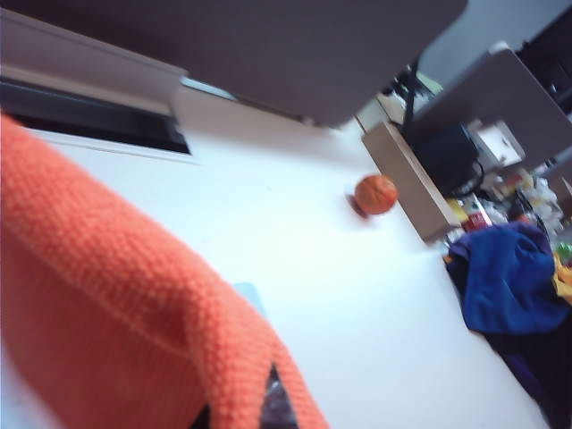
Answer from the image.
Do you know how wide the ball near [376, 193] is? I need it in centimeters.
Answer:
7.6 centimeters
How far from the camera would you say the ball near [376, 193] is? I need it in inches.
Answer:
28.0 inches
